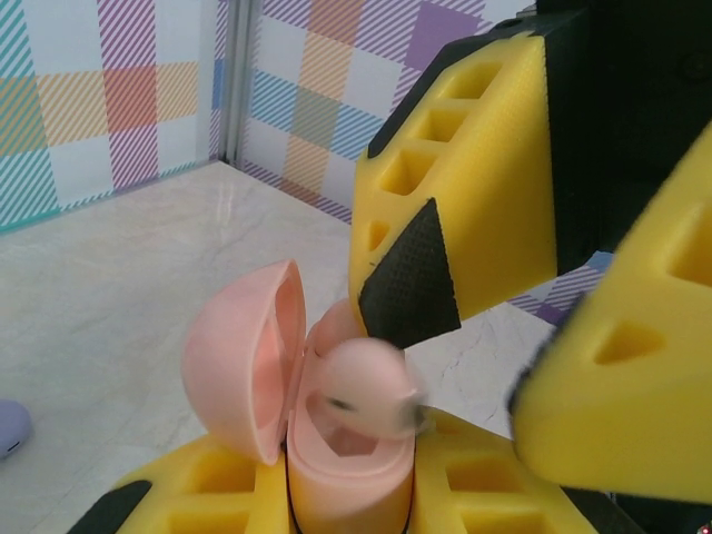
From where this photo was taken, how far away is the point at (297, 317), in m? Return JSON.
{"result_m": 0.092}
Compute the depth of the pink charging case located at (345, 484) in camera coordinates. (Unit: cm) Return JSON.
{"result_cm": 5.9}
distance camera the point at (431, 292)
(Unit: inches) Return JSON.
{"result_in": 3.1}
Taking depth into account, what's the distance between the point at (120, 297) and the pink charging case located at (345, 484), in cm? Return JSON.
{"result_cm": 49.6}
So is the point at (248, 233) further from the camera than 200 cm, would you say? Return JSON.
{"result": false}
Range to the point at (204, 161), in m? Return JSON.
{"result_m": 0.820}
